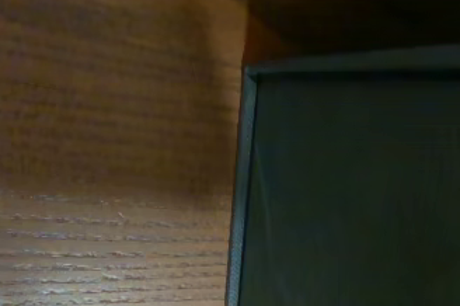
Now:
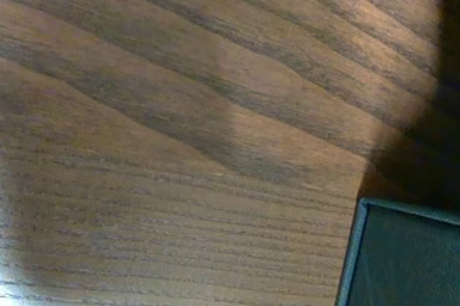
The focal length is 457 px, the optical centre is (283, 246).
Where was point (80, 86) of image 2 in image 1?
out of view
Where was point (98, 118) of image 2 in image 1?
out of view
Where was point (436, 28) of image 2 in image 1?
out of view
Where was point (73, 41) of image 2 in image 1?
out of view
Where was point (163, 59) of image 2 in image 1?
out of view
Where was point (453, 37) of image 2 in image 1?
out of view
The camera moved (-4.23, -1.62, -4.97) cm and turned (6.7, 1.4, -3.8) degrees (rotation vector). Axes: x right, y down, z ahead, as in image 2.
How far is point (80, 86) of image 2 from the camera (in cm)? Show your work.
In image 1: out of view, so can't triangulate
Estimated depth ≈ 11.9 cm
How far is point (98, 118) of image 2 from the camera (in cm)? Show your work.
In image 1: out of view, so can't triangulate
Estimated depth ≈ 12.3 cm
